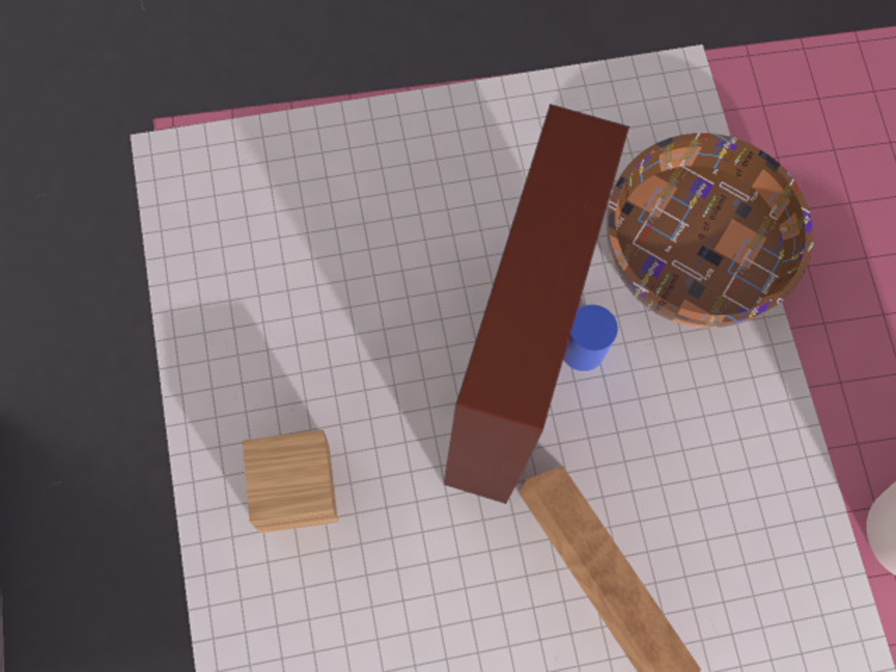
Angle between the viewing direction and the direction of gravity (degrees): 18
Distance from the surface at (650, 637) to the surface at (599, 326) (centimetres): 17.1
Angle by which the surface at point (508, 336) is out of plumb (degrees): 90
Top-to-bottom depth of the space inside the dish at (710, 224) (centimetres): 2.6
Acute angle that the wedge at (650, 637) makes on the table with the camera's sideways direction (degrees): 57
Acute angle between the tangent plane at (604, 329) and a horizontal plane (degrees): 0
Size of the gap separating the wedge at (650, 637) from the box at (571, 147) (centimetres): 0.5
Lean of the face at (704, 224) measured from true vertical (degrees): 90
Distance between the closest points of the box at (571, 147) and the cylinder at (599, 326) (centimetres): 0.4
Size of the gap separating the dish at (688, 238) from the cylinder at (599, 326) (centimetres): 2.6
